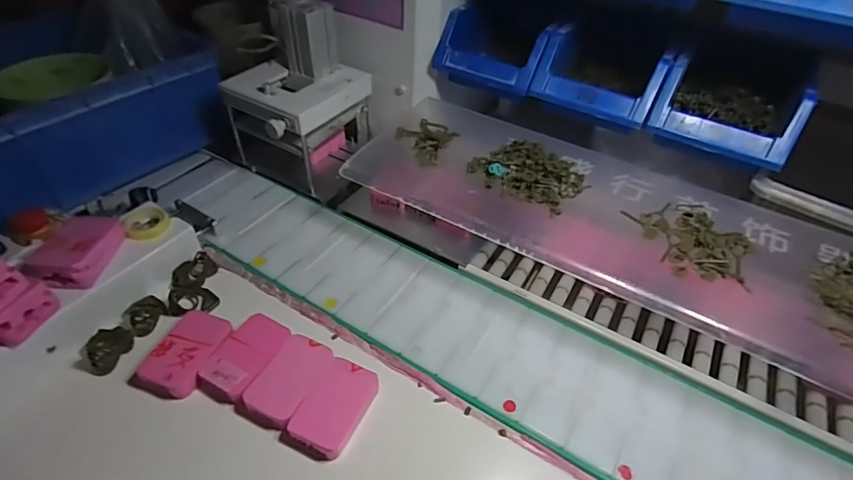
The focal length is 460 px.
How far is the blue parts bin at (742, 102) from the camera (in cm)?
46.3
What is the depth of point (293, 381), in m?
0.380
